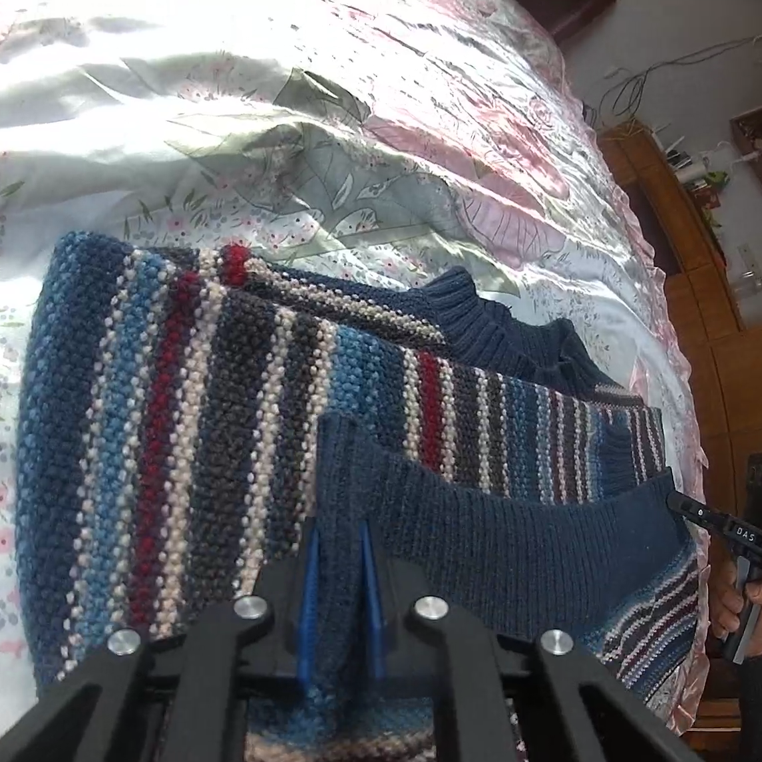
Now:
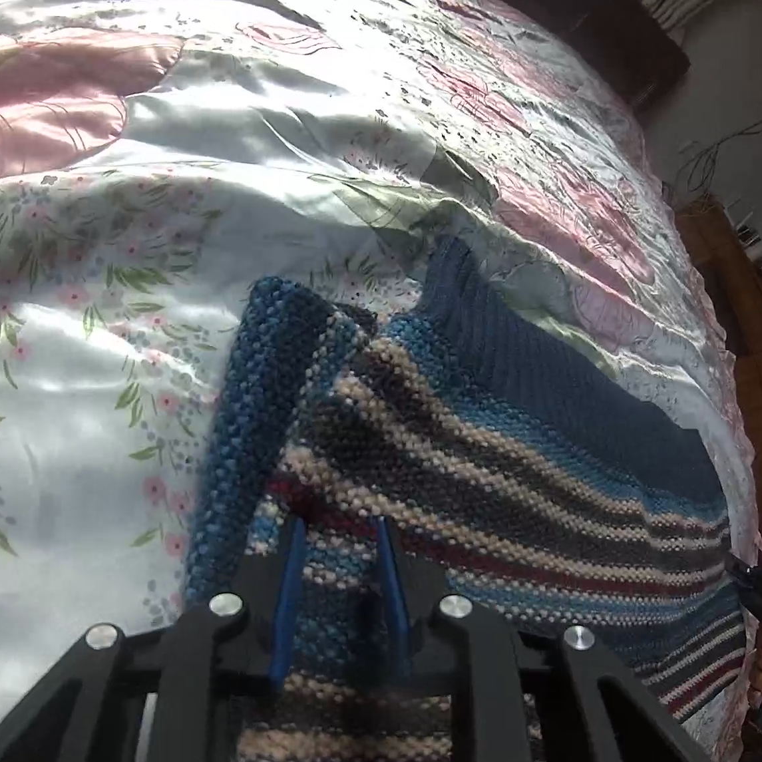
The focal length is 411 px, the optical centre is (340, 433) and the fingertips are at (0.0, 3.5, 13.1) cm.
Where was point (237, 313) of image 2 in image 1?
[42, 281]
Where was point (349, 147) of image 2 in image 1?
[184, 83]
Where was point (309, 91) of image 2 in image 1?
[142, 34]
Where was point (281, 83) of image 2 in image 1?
[111, 33]
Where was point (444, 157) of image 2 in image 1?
[302, 78]
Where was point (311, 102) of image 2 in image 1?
[142, 46]
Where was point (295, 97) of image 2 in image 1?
[125, 44]
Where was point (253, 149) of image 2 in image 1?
[73, 106]
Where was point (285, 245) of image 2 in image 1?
[93, 200]
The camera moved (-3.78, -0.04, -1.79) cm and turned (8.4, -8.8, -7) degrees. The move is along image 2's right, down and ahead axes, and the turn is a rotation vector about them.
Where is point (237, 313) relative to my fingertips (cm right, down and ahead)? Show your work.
Same point in image 1: (42, 281)
Lens distortion: too large to triangulate
Depth by eye ~ 14.0 cm
Right of the camera ~ -3.7 cm
Down from the camera ~ -4.3 cm
From the fingertips = (right, down, depth) - fingertips = (-3.7, -4.3, 14.0) - (0.0, 3.5, 13.1) = (-3.7, -7.8, 0.9) cm
Between the fingers? no
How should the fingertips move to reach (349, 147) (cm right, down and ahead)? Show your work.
Same point in image 1: (184, 83)
Lens distortion: too large to triangulate
Depth by eye ~ 18.5 cm
Right of the camera ~ 0.5 cm
Down from the camera ~ -15.7 cm
From the fingertips = (right, down, depth) - fingertips = (0.5, -15.7, 18.5) - (0.0, 3.5, 13.1) = (0.5, -19.2, 5.4) cm
Between the fingers? no
